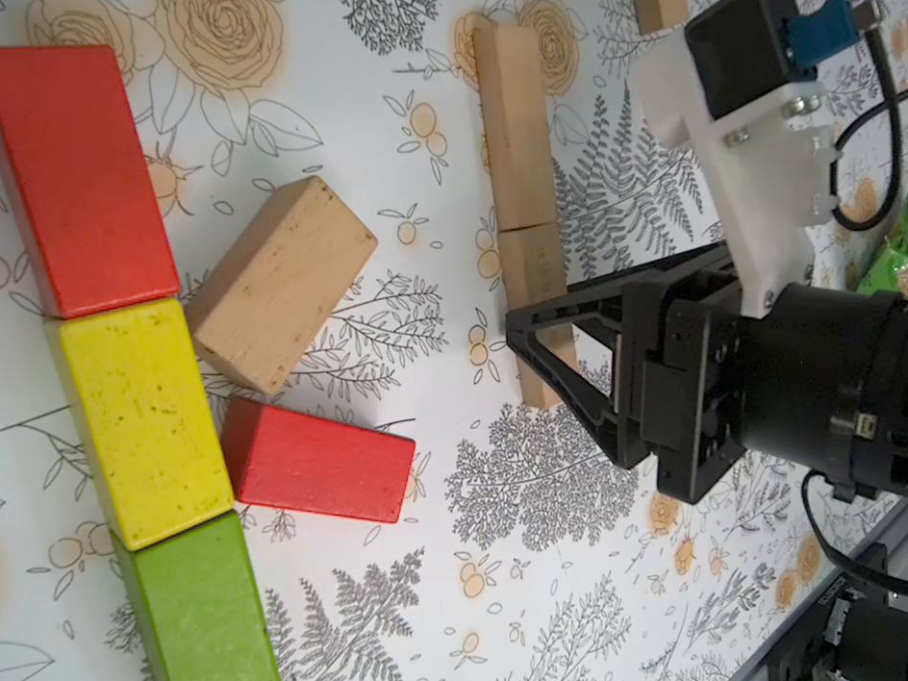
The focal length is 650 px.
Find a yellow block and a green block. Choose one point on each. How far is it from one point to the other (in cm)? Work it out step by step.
Yellow block: at (143, 420), depth ≈ 17.2 cm
Green block: at (209, 629), depth ≈ 18.6 cm
Offset across the image ≈ 5.8 cm
Depth offset = 18.6 − 17.2 = 1.4 cm
Total distance = √(offset across the image² + depth offset²) = √(5.8² + 1.4²) = 6.0 cm
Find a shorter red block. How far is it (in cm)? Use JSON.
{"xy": [317, 465], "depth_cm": 20.5}
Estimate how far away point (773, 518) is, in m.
0.462
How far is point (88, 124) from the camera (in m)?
0.159
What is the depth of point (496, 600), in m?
0.297
